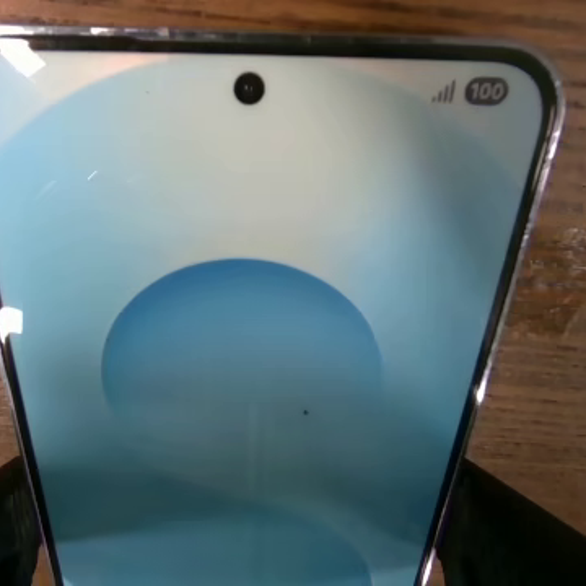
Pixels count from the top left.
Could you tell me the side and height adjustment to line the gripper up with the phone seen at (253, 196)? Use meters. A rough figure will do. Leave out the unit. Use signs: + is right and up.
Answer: 0.00, 0.05
